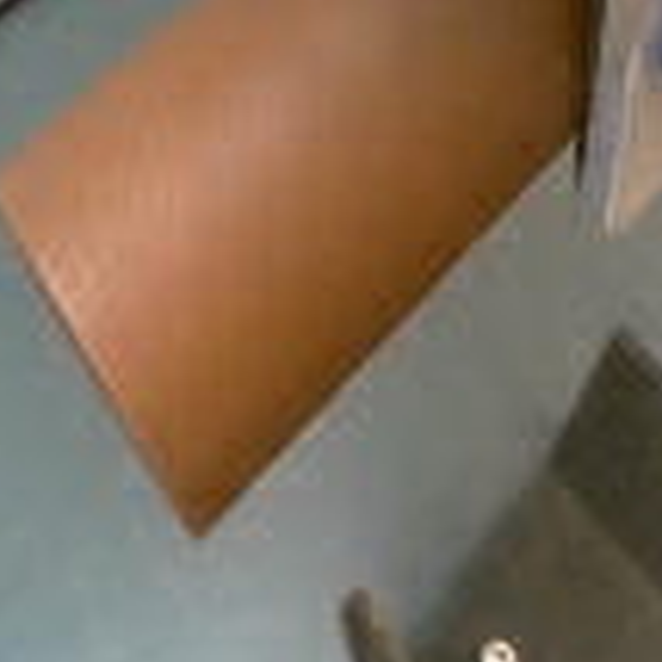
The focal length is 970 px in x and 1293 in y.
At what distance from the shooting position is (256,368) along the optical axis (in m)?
0.120

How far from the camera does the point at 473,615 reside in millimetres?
284

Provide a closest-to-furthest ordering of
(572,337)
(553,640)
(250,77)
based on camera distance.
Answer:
(250,77) → (553,640) → (572,337)

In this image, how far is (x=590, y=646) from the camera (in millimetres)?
276

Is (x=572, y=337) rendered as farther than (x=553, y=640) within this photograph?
Yes

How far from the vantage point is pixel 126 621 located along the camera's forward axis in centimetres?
30.5

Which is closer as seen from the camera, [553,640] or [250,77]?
[250,77]

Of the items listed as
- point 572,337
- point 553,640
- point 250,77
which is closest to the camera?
point 250,77

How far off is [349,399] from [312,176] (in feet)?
0.674

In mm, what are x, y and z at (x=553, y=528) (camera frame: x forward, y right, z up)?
(289, 67, -45)

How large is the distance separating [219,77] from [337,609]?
19.7 cm

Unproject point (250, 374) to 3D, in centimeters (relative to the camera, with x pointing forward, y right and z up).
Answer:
(12.0, -0.9, -0.4)

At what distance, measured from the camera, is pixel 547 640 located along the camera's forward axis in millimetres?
278

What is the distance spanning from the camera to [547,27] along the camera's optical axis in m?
0.129

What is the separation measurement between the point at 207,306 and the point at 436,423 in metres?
0.205

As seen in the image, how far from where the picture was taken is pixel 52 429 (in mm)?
330

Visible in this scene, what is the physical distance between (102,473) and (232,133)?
0.220m

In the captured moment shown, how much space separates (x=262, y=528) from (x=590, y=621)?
102 mm

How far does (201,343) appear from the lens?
116 millimetres

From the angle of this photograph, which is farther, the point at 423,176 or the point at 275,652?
the point at 275,652

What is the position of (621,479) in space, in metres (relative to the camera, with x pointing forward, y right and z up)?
(0.281, 0.086, -0.033)

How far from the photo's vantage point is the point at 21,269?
35.5cm
